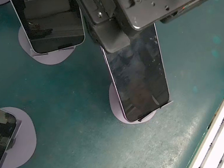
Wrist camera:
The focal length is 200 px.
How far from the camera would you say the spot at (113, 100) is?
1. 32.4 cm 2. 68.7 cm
1. 32.4 cm
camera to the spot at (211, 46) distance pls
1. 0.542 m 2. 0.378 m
2. 0.378 m
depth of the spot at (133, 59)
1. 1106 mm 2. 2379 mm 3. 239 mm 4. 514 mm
3. 239 mm
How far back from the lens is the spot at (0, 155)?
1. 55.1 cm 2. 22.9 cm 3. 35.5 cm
2. 22.9 cm
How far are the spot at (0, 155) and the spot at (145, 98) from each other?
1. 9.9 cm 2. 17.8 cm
2. 17.8 cm
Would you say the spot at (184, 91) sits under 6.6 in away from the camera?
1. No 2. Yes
1. No
